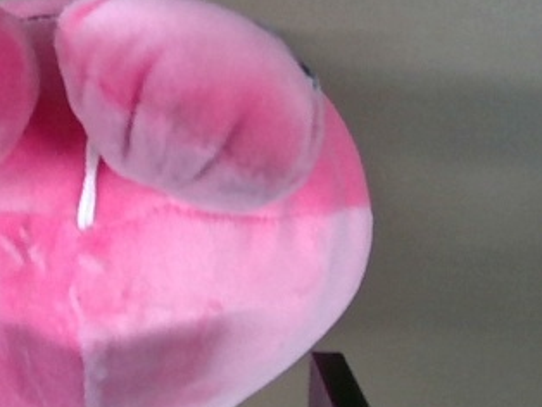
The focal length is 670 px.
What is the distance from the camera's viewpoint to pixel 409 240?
1.036 feet

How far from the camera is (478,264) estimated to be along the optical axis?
0.323 meters

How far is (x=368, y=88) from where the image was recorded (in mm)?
293

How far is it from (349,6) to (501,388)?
0.196 meters

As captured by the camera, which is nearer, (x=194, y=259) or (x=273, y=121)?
(x=273, y=121)

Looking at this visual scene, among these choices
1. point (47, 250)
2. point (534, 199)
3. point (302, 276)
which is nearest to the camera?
point (47, 250)

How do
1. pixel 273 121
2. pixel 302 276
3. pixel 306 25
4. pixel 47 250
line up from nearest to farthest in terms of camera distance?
pixel 273 121 → pixel 47 250 → pixel 302 276 → pixel 306 25

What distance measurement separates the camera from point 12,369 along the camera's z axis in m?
0.165

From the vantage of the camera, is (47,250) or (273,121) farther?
(47,250)

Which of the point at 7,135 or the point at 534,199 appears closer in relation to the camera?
the point at 7,135

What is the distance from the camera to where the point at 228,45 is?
0.111 meters

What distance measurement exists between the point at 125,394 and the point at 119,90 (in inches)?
3.53

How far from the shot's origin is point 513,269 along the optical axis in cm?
32.6

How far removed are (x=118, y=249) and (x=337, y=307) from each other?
9.9 centimetres

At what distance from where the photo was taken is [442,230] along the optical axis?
0.316m

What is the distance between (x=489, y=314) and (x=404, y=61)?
0.414 ft

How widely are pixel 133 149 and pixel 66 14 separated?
0.028 meters

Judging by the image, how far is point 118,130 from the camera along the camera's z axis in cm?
11.3

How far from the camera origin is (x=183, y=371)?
17.5 centimetres

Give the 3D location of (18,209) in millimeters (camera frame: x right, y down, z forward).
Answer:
(-57, 2, 146)

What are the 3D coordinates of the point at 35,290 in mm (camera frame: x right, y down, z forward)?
(-55, 20, 153)

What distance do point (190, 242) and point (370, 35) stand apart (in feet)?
0.537

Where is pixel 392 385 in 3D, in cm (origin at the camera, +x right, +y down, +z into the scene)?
(5.6, 8.5, 33.7)
